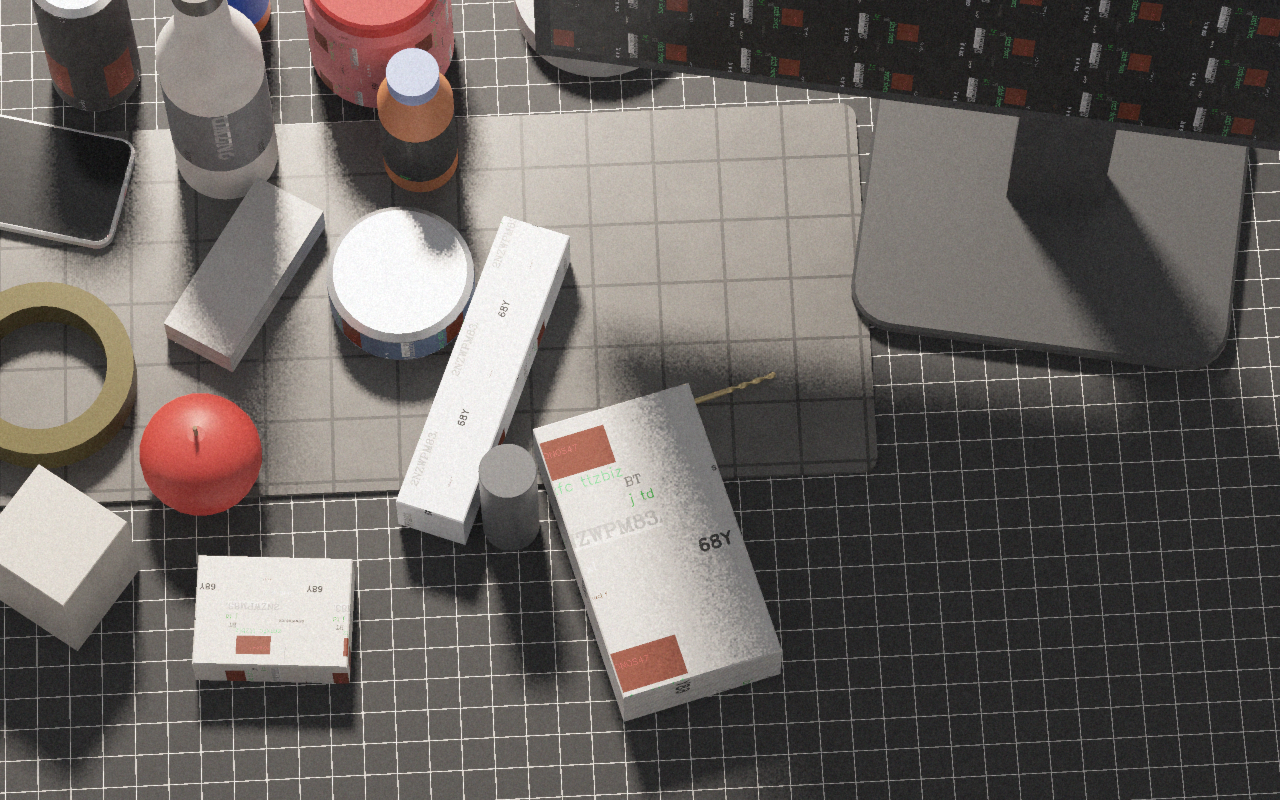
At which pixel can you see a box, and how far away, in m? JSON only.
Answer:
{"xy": [273, 619], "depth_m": 2.848}

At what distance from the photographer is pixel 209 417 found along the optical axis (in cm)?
285.4

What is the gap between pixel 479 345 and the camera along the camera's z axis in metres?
2.897

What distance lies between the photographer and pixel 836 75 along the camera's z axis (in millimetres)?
2817

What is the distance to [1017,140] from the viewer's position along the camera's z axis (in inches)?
113.62

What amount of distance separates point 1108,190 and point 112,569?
620 mm

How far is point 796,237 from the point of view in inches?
116.61

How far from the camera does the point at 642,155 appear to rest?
2.981 m

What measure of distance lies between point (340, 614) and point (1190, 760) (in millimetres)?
484

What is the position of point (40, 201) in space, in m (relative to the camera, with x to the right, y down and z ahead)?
(-0.350, -0.116, 2.961)

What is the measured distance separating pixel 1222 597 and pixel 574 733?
1.235 feet

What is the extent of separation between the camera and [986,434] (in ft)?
9.580

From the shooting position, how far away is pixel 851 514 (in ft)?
9.522

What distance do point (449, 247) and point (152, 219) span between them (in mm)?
182

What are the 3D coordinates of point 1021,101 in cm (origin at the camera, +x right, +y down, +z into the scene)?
(21.1, -16.5, 281.4)
